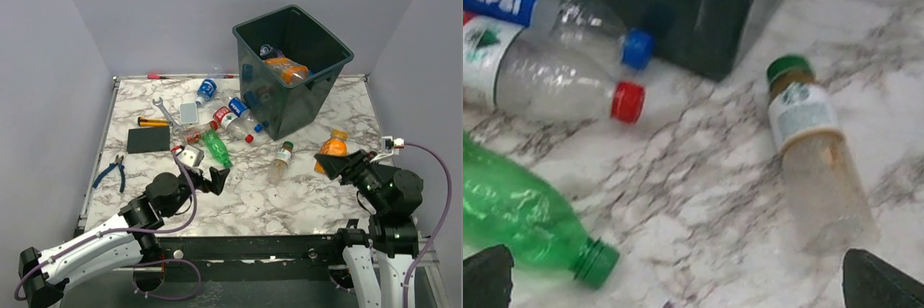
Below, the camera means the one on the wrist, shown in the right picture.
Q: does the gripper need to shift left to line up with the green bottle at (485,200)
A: yes
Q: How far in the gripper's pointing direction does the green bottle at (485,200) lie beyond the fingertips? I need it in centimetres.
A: roughly 13.2 cm
